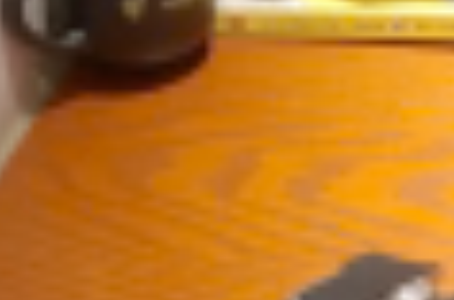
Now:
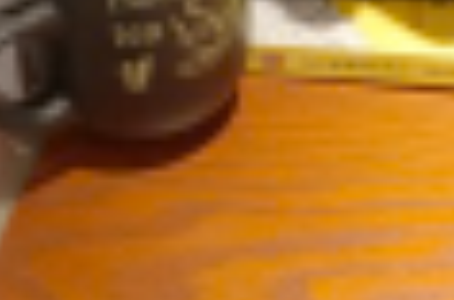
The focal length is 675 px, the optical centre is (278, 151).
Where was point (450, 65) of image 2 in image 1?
[372, 20]
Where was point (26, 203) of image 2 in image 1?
[45, 116]
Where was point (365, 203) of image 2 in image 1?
[303, 107]
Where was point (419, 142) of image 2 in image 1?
[348, 72]
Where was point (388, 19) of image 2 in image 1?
out of view
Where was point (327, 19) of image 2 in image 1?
out of view
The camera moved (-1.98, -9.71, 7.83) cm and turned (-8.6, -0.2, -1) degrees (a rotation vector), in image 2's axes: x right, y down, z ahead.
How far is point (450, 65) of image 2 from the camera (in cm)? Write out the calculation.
Same point in image 1: (372, 20)
Lens distortion: small
Corrected for the turn = (372, 20) rotated by (8.6, 0.2, 1) degrees = (382, -87)
Parallax in y = -87 − 65 = -152 px
Pixels from centre = -87 − 151 = -238 px
Depth = (focal length × move down − pixels from centre × move ahead) ÷ parallax = (675 × (-9.71) − (-238) × 7.83) ÷ (-152) = (-6554.25 − (-1863.54)) ÷ (-152) = -4690.71 ÷ (-152) = 30.9 cm
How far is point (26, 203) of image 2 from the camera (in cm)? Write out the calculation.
Same point in image 1: (45, 116)
Lens distortion: too large to triangulate
Depth by eye ≈ 27.4 cm
